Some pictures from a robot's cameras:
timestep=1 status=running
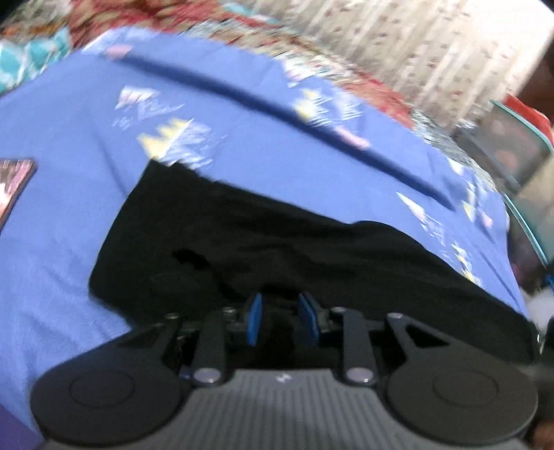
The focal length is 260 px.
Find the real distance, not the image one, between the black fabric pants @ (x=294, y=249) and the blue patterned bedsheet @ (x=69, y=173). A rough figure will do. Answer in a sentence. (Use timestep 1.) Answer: That's roughly 24 cm.
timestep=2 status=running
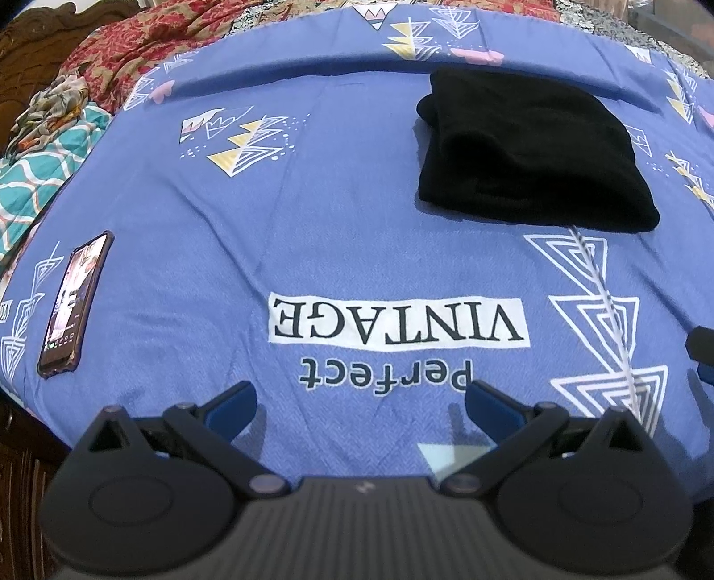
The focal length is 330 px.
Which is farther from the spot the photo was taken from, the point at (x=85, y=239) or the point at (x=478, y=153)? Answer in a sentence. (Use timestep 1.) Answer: The farther one is the point at (x=478, y=153).
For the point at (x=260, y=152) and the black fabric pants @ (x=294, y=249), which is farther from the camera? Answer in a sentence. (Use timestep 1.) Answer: The point at (x=260, y=152) is the more distant one.
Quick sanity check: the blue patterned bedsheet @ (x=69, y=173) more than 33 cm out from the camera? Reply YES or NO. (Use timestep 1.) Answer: NO.
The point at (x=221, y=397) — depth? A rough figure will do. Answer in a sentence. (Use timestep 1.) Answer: Its depth is about 5 cm.
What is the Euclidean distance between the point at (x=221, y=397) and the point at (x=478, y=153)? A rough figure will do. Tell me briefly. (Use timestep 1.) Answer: Around 140 cm.
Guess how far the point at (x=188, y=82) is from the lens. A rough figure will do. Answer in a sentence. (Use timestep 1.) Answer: I'd estimate 43 cm.
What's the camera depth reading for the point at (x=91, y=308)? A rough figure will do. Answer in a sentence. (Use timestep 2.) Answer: I'd estimate 23 cm.
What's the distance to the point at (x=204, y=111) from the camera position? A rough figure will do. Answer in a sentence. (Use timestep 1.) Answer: The camera is 38 cm from the point at (x=204, y=111).
